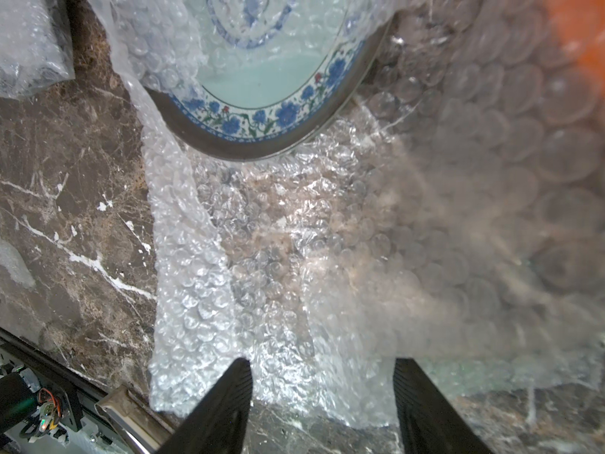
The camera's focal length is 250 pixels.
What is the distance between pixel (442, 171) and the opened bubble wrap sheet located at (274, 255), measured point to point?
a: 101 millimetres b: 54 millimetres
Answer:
a
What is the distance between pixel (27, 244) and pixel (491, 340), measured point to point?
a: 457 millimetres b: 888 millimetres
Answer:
a
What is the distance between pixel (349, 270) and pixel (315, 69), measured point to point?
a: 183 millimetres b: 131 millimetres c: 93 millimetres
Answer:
c
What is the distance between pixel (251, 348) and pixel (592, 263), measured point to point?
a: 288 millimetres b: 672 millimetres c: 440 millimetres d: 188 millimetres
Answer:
d
